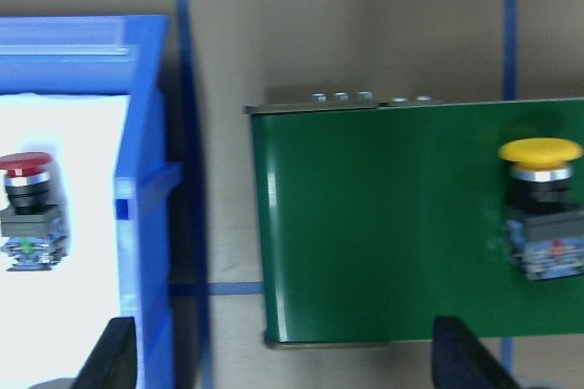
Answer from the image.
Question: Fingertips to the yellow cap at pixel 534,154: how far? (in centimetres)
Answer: Roughly 20.5 centimetres.

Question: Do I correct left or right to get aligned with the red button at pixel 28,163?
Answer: My answer: left.

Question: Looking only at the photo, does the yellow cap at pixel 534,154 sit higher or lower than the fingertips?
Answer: The yellow cap at pixel 534,154 is higher in the photo.

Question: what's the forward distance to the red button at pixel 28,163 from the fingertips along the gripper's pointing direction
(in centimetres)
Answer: 16.0 centimetres along the approach axis.

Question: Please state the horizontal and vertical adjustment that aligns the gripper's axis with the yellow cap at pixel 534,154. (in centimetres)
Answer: It's 15.2 centimetres right and 4.2 centimetres up.

